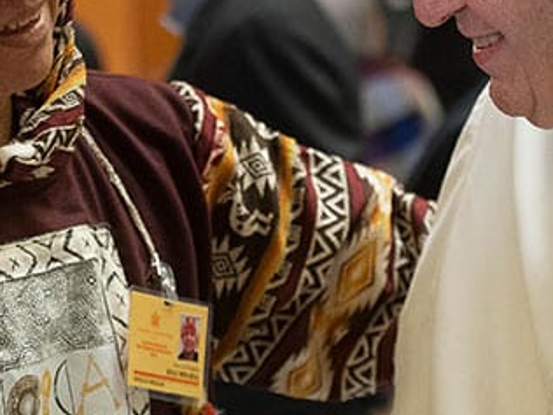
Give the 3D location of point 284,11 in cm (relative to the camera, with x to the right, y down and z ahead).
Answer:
(2, -44, 430)

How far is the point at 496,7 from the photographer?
6.70ft

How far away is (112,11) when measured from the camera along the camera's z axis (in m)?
8.12

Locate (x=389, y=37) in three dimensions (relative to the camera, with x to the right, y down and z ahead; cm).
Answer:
(51, -77, 869)

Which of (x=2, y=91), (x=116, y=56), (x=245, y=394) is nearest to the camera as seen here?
(x=2, y=91)

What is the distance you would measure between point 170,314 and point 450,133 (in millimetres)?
1451

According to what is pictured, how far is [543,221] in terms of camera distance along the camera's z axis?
225 centimetres

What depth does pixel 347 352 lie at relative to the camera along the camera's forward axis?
253 cm

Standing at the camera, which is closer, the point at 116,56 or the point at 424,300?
the point at 424,300

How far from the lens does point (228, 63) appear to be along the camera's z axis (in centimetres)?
421

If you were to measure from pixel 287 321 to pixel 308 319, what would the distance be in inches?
1.1

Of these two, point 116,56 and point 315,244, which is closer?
point 315,244

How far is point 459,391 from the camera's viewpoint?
226 centimetres

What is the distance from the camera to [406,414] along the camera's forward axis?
2.39 meters

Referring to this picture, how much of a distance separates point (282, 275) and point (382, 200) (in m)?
0.17

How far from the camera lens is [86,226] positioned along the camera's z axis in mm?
2254

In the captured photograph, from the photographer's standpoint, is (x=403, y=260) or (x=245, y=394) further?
(x=245, y=394)

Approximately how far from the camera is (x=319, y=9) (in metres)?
4.49

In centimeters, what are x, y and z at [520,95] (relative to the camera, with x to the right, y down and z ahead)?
(27, -12, 210)

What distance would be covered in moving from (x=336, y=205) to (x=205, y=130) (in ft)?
0.65

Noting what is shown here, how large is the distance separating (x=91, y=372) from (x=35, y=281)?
128mm

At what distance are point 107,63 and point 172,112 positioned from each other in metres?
5.90

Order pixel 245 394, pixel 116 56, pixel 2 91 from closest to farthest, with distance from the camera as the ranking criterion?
pixel 2 91 → pixel 245 394 → pixel 116 56
